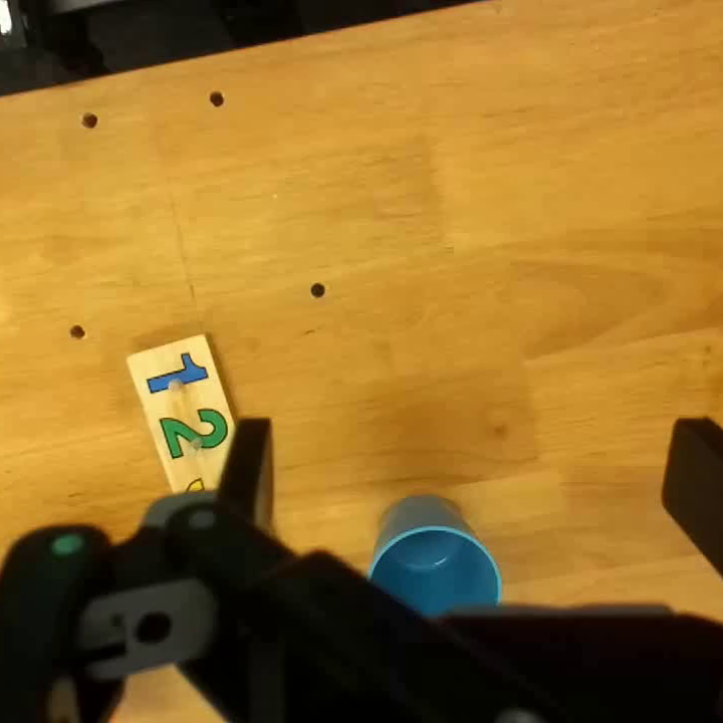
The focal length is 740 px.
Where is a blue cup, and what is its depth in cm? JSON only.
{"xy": [433, 565], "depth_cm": 49.6}
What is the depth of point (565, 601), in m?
0.50
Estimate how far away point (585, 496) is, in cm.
48.7
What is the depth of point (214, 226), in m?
0.46
